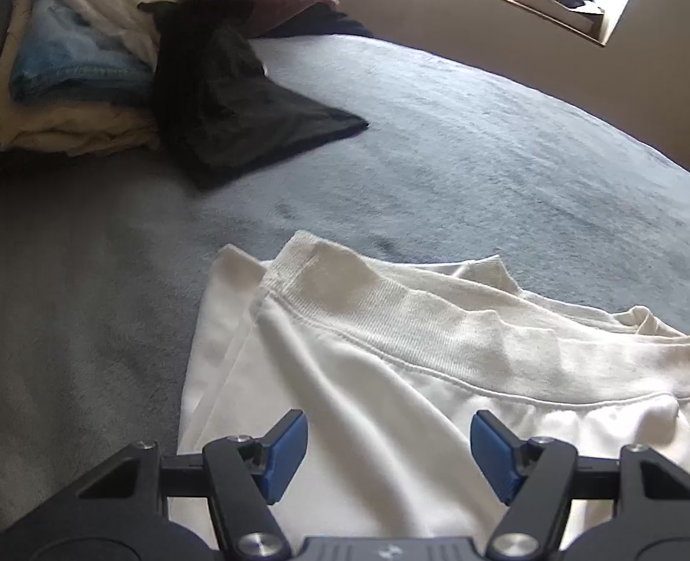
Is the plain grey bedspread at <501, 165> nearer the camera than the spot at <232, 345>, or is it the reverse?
spot at <232, 345>
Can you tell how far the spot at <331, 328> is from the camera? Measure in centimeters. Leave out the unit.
28.0
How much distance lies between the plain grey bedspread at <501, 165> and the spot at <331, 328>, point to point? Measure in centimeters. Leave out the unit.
35.1
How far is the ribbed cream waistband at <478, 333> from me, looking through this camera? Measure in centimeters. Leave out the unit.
29.9
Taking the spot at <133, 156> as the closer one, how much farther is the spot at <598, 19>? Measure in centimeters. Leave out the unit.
87.1
